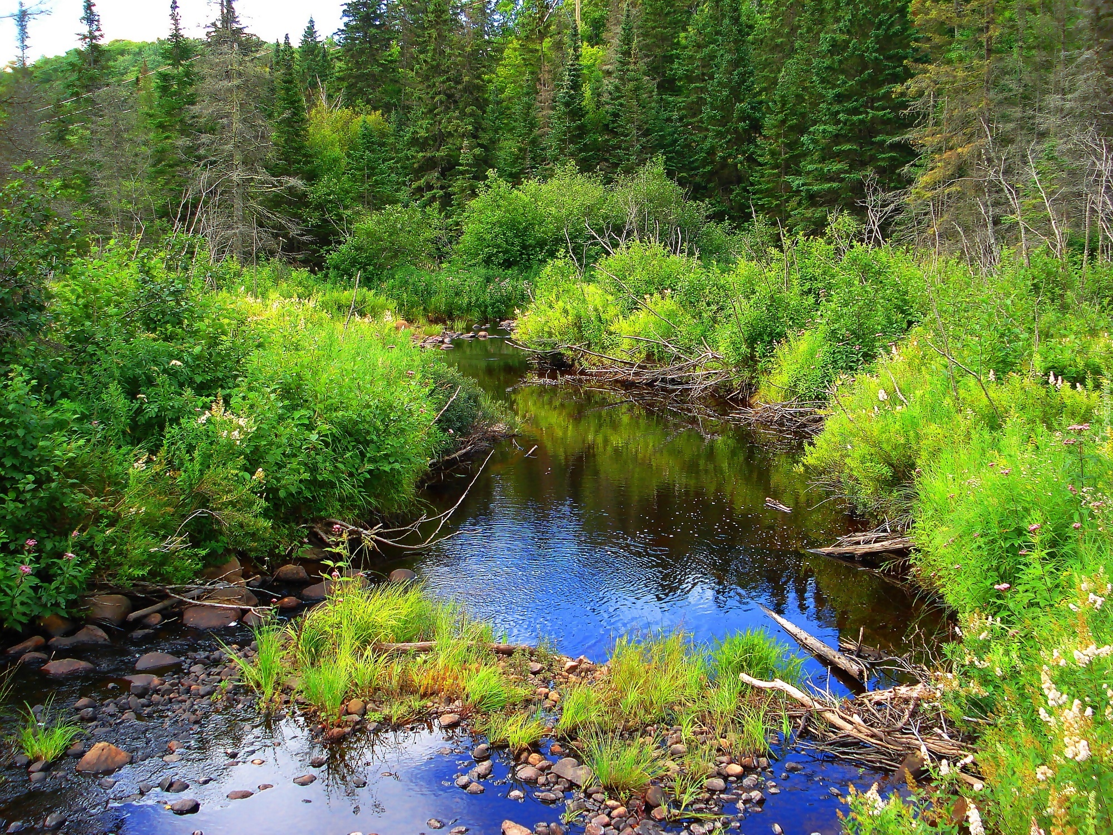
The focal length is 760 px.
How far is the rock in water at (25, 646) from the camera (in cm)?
629.7
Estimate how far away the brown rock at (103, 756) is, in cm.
496.1
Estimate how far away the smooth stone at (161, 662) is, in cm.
629.7
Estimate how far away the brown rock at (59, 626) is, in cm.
652.3
